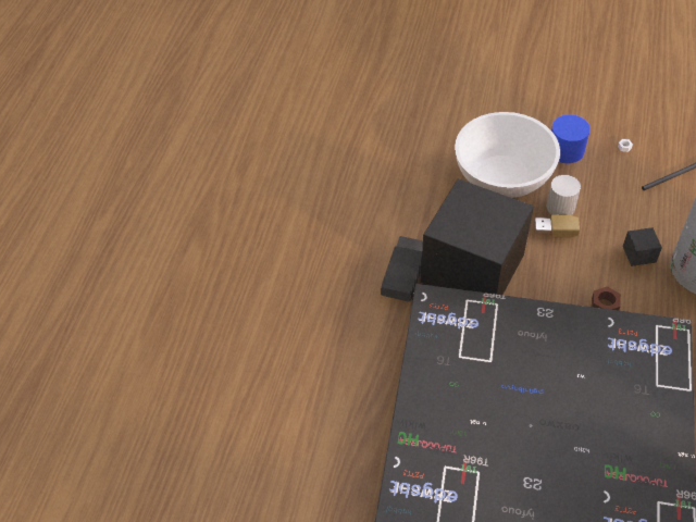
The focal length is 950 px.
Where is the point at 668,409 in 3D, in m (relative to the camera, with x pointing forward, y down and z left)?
(0.640, 0.098, -0.211)

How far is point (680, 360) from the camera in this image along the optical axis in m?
0.662

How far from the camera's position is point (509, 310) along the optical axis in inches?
27.17

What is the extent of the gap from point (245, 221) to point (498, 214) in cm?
21.0

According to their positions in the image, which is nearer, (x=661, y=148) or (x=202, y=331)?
(x=202, y=331)

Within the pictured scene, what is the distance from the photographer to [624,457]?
2.036 feet

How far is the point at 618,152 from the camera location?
2.668 feet

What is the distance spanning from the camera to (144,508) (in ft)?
2.076

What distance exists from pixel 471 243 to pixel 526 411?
0.409 feet

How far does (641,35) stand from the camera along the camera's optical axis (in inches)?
35.47

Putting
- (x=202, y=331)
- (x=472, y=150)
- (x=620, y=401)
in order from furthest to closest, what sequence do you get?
(x=472, y=150), (x=202, y=331), (x=620, y=401)

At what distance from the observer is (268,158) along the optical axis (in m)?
0.821

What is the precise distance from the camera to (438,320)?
2.253 feet

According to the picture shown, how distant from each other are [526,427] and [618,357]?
8.6cm

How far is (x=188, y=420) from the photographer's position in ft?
2.203

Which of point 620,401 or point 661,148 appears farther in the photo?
point 661,148

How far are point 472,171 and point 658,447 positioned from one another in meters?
0.276

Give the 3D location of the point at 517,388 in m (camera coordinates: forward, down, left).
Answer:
(0.652, 0.086, -0.114)

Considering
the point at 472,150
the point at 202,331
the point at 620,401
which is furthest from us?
the point at 472,150

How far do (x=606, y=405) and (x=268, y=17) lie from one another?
508mm

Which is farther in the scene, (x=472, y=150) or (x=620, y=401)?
(x=472, y=150)

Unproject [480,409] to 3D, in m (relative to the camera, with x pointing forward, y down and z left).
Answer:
(0.643, 0.099, -0.088)

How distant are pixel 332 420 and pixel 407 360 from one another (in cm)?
6.7
